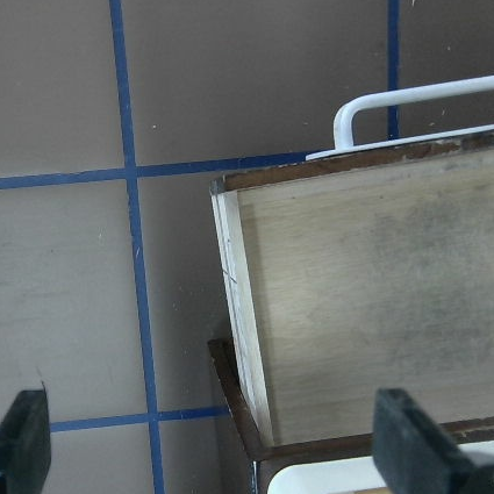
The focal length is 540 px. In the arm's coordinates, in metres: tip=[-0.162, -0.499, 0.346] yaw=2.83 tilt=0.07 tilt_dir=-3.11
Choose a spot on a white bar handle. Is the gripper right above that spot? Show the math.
White bar handle: pixel (388, 101)
Where the gripper would land: (168, 236)
Offset right in the image ≈ 0.132 m
Offset up in the image ≈ 0.102 m
Image right, in the arm's axes = (cos(yaw), sin(yaw)) = (cos(2.83), sin(2.83)) = (-0.952, 0.307)
Image up, in the arm's axes = (-sin(yaw), cos(yaw)) = (-0.307, -0.952)
Move = offset right × image right + offset up × image up = 0.132 × (-0.952, 0.307) + 0.102 × (-0.307, -0.952) = (-0.157, -0.057) m
Target = tip + move = (-0.162, -0.499) + (-0.157, -0.057) = (-0.319, -0.556) m
Length of the move = √((-0.157)² + (-0.057)²) = 0.167 m
Lined up (within 0.02 m)? 0.167 ≥ 0.02, so no
